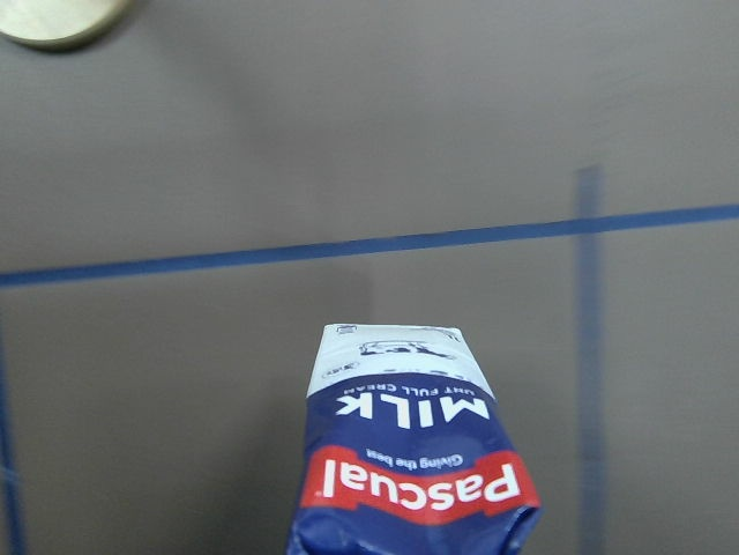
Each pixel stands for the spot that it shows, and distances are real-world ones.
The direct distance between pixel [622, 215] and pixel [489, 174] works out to 93 mm.
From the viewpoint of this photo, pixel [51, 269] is 351 mm away.
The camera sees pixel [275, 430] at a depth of 362 mm.
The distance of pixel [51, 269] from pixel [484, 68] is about 310 mm.
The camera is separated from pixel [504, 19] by 342 mm.
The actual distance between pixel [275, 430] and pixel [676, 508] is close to 282 mm.
